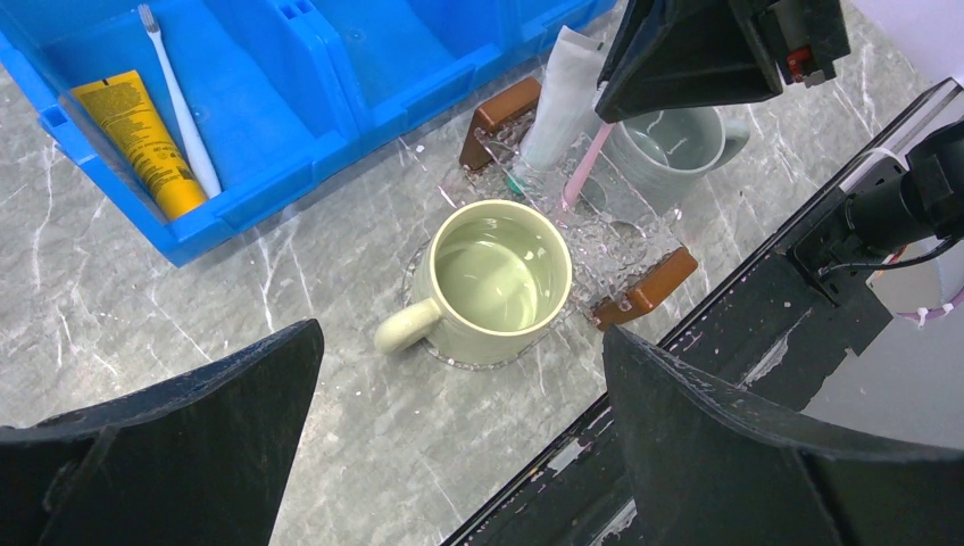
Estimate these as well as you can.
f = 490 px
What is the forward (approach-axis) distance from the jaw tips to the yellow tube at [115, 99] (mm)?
approx. 250 mm

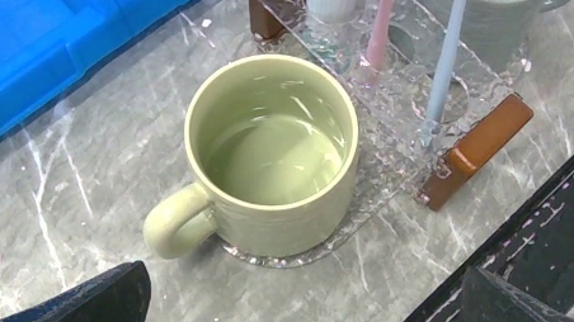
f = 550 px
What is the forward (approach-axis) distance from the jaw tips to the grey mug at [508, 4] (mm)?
approx. 222 mm

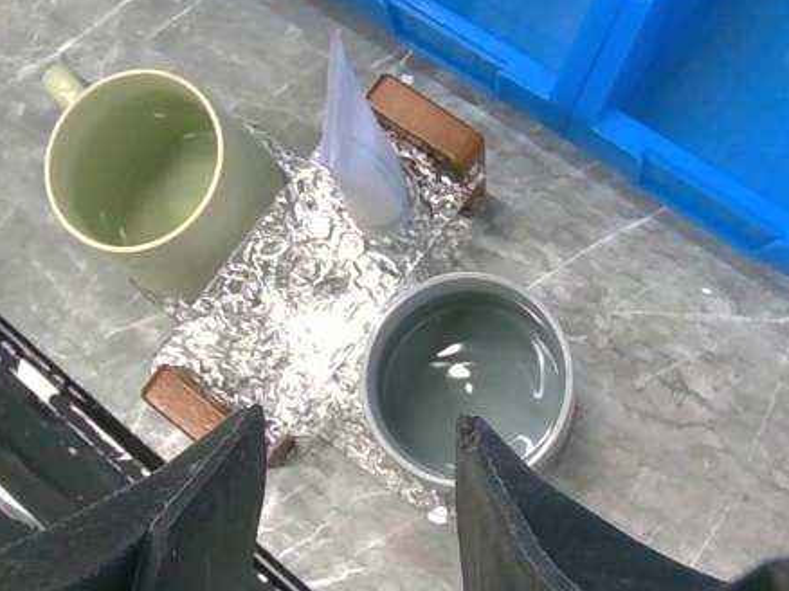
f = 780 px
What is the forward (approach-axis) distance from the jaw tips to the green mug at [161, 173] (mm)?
approx. 274 mm

